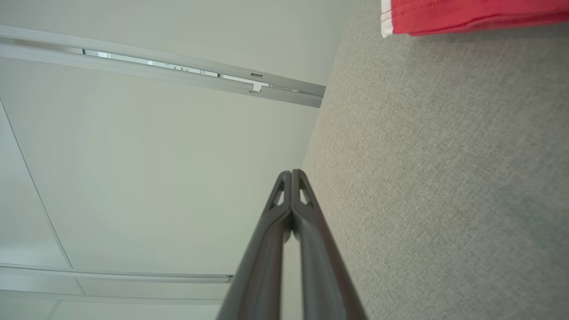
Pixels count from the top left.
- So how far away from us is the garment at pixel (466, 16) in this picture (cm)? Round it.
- Roughly 10 centimeters from the viewpoint.
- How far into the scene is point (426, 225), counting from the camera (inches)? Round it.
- Depth: 6 inches.
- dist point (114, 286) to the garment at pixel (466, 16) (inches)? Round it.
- It comes to 60 inches.
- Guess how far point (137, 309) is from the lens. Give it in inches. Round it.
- It's 41 inches away.
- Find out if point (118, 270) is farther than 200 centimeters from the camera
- Nope
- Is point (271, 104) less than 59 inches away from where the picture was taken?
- Yep
